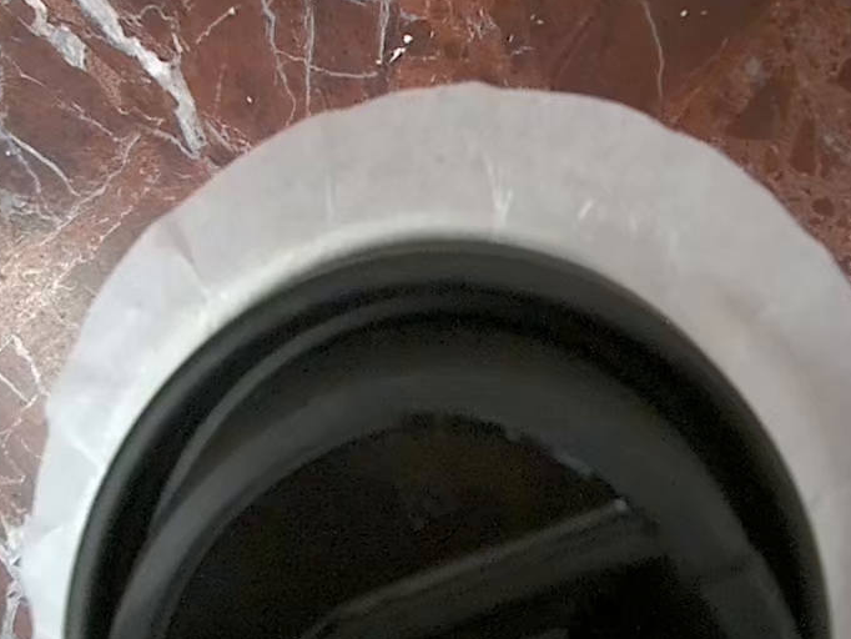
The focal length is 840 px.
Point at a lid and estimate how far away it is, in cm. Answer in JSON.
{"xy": [356, 504], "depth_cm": 8.4}
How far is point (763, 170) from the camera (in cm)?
27.2
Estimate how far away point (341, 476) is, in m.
0.084
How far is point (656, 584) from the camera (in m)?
0.083
